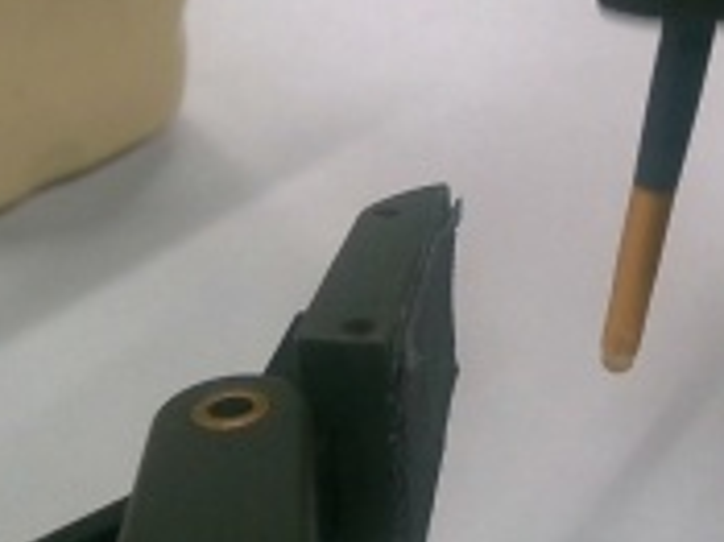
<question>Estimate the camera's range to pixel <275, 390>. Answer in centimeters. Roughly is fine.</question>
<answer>Estimated at 8cm.</answer>
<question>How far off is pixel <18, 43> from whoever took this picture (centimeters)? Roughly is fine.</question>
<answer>Depth: 20cm.</answer>
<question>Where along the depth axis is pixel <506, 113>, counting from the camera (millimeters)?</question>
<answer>The depth is 296mm.</answer>
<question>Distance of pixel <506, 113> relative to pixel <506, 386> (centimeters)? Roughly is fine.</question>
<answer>Around 11cm, point to point.</answer>
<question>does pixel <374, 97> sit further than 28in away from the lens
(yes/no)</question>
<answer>no</answer>
